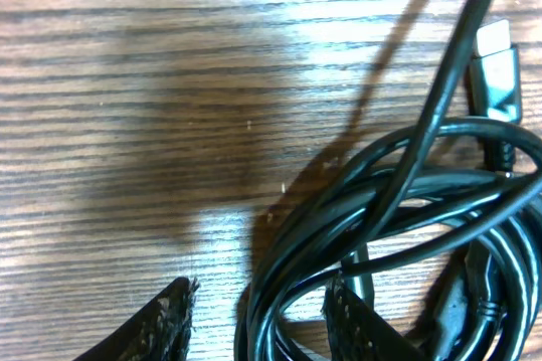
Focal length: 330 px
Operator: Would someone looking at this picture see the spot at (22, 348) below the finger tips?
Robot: yes
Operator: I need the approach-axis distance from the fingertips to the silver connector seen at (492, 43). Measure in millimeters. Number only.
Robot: 32
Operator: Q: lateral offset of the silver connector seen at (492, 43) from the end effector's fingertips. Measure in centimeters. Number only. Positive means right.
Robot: +6.7
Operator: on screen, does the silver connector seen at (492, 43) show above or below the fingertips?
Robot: above
